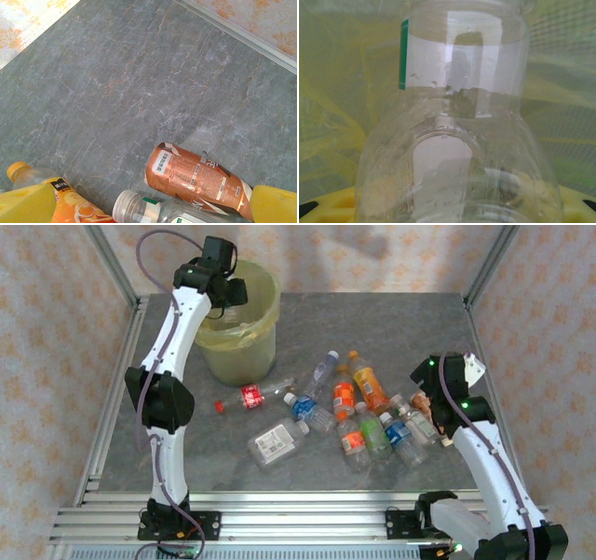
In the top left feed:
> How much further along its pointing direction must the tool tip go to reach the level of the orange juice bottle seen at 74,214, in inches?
~4 inches.
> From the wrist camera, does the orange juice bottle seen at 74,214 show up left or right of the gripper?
Left.
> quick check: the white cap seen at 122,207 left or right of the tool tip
Left.
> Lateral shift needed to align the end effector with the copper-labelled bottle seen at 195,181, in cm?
5 centimetres to the right.
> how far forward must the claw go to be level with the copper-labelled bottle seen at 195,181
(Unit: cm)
~9 centimetres.
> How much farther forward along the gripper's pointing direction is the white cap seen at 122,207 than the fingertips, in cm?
~10 centimetres.
